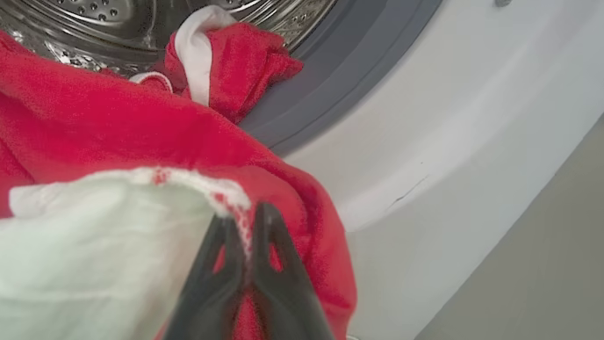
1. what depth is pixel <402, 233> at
approximately 33.7cm
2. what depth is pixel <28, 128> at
approximately 18.0cm
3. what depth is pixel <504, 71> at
approximately 26.0cm
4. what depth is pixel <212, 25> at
approximately 26.8cm
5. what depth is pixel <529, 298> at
approximately 72.5cm
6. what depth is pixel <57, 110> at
approximately 17.7cm
